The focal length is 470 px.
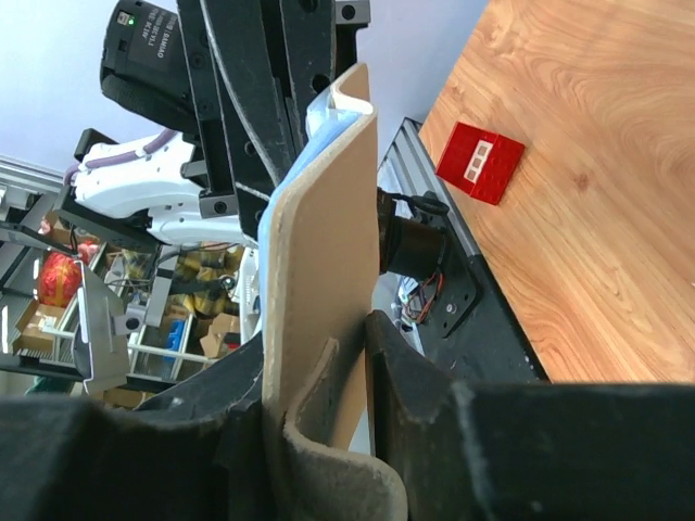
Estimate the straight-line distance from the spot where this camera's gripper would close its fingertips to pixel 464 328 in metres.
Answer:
0.331

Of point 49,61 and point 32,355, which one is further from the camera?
point 32,355

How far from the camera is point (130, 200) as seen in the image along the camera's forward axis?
44.0 cm

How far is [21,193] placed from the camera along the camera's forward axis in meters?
0.745

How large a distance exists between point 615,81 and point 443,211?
21.6 centimetres

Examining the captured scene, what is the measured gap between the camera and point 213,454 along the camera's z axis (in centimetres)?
5.5

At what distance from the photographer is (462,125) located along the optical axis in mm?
496

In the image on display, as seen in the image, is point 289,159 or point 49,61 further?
point 49,61

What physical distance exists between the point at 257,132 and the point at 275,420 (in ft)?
0.385

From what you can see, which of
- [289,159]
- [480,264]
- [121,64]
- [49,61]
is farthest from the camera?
[49,61]

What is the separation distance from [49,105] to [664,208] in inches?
30.59

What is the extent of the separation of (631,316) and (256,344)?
0.905 feet

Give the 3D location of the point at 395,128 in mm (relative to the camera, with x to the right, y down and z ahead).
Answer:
(80, -217, 763)

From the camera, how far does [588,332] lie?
0.322m

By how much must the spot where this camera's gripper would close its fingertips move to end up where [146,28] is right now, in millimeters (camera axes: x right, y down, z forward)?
(-102, -139, 95)

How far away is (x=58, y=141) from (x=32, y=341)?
4311 millimetres

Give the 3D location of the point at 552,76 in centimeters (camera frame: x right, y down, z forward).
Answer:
(19.2, -17.2, 43.0)

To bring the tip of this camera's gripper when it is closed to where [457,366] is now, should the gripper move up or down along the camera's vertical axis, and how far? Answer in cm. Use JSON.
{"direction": "down", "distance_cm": 8.5}

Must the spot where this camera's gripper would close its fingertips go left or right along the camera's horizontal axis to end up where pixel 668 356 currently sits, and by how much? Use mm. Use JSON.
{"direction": "right", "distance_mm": 190}

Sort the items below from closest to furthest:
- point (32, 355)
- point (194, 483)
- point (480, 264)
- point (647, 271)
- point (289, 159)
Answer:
point (194, 483) → point (289, 159) → point (647, 271) → point (480, 264) → point (32, 355)

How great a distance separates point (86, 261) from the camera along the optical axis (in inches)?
30.67

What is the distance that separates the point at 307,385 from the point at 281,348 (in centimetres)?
1.4

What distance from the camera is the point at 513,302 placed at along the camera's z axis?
1.320ft

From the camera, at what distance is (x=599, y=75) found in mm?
372

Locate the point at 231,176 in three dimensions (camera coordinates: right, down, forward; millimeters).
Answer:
(-50, -36, 202)

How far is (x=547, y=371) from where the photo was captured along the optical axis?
1.136ft

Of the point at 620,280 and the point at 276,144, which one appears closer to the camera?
the point at 276,144
